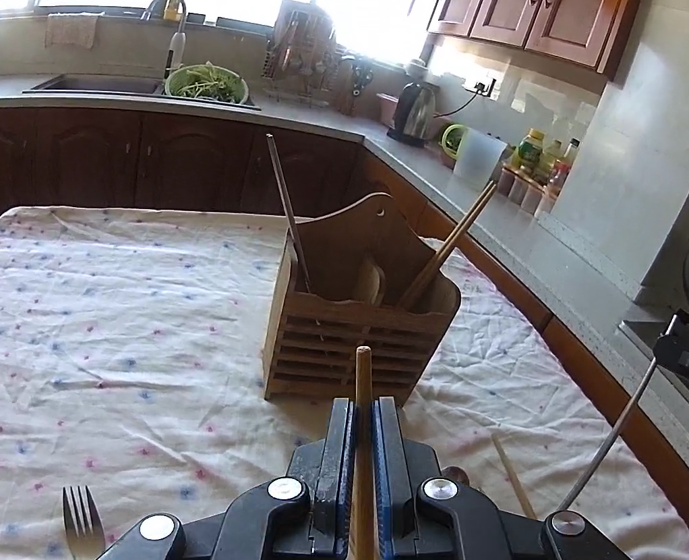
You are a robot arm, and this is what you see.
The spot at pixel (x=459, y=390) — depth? 44.5 centimetres.
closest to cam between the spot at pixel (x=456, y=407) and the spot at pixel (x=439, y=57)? The spot at pixel (x=456, y=407).
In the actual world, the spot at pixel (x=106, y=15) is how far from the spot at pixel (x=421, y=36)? 150.5 centimetres.
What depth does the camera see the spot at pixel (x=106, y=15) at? 121.2 centimetres.
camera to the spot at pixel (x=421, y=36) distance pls 187.2 centimetres.
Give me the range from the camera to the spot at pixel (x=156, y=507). 23.8 centimetres.
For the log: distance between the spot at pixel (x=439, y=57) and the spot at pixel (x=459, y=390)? 196.7 centimetres.
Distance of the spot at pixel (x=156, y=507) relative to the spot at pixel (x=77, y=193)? 120.6 centimetres.
